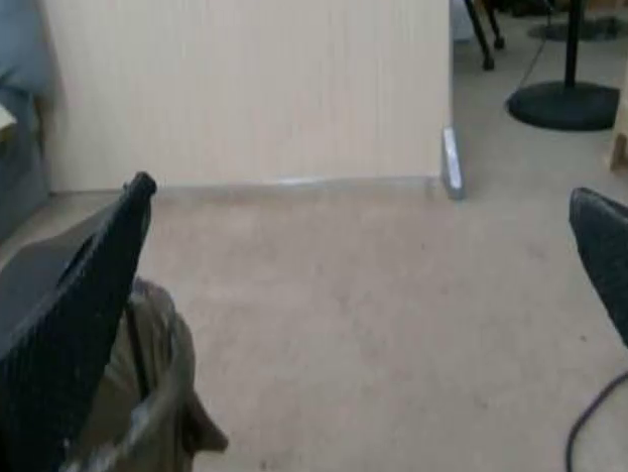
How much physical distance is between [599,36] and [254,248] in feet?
7.773

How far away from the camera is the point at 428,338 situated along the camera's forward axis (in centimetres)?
83.4

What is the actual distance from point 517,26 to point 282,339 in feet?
8.953

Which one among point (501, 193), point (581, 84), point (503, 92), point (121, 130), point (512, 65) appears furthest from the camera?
point (512, 65)

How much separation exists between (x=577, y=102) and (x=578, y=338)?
104.6 cm

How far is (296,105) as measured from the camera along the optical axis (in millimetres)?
1330

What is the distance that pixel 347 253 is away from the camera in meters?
1.073

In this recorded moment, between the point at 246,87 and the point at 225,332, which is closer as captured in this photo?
the point at 225,332

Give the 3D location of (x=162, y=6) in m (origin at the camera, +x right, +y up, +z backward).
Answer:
(-0.400, 0.457, -1.286)

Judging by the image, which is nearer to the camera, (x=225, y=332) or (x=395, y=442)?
(x=395, y=442)

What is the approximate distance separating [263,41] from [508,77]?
4.184 ft

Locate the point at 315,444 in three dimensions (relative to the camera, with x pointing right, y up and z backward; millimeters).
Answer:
(2, -213, -680)

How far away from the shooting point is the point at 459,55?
246.3 cm

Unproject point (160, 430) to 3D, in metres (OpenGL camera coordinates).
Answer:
(-0.119, -0.113, -0.390)

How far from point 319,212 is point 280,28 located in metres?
0.377

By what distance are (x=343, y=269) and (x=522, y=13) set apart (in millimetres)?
2844

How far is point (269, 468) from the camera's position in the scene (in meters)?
0.660

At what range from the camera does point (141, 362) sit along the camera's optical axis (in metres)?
0.532

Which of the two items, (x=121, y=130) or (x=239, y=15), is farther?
(x=121, y=130)

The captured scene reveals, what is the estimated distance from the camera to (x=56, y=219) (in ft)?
4.492

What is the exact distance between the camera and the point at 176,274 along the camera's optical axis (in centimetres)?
107.1

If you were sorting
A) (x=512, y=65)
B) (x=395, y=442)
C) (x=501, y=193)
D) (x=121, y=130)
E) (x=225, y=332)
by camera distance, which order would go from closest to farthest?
(x=395, y=442) < (x=225, y=332) < (x=501, y=193) < (x=121, y=130) < (x=512, y=65)

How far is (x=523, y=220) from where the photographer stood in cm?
112.2
